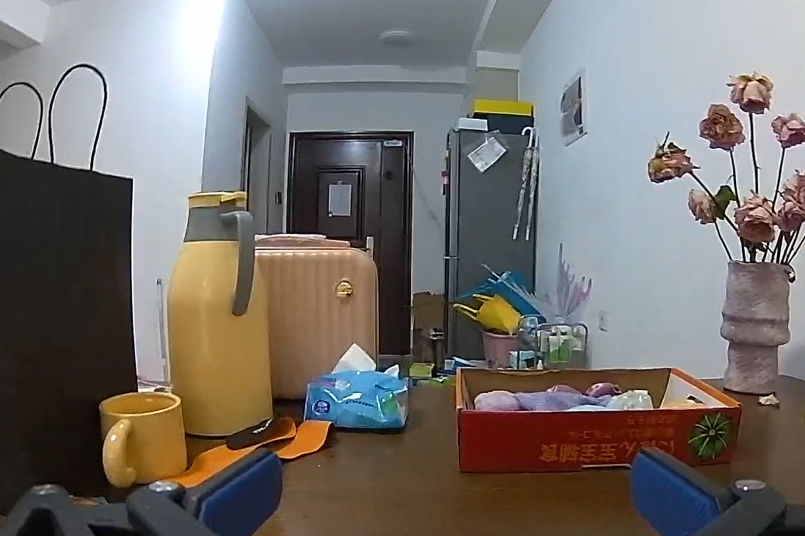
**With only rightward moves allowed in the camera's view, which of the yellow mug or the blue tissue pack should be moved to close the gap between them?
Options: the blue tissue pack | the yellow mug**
the yellow mug

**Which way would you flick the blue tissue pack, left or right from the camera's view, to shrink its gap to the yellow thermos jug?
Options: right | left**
left

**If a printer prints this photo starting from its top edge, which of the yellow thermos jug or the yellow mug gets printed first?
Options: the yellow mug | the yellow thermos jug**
the yellow thermos jug

